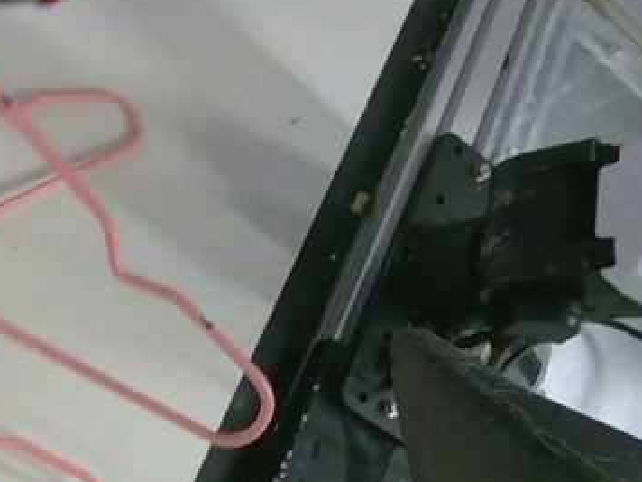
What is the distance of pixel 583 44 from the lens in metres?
0.63

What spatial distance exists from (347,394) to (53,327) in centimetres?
16.9

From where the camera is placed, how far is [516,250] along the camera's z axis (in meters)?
0.38

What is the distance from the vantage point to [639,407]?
583 millimetres

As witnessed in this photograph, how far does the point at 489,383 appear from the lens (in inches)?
4.53

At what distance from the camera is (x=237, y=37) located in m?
0.46

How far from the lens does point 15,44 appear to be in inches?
15.12

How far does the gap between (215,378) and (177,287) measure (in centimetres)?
5.2

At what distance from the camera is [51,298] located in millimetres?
370

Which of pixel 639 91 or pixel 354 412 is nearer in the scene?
pixel 354 412

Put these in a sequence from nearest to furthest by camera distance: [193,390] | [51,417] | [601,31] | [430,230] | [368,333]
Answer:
1. [51,417]
2. [193,390]
3. [368,333]
4. [430,230]
5. [601,31]

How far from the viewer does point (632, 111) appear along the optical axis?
65.0 cm

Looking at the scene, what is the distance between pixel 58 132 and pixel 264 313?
0.490 feet

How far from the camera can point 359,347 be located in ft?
1.49

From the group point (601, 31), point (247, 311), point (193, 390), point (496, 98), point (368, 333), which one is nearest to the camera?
point (193, 390)

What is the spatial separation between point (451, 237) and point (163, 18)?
20.5 centimetres

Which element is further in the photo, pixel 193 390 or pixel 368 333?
pixel 368 333

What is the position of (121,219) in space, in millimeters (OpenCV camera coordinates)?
(-106, -11, 399)

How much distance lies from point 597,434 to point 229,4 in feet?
1.34

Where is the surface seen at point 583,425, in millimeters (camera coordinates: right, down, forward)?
(32, 23, 103)

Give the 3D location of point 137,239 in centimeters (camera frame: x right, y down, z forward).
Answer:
(-9.8, -0.1, 40.2)

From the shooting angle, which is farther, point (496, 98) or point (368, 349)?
point (496, 98)

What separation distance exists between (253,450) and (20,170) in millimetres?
194
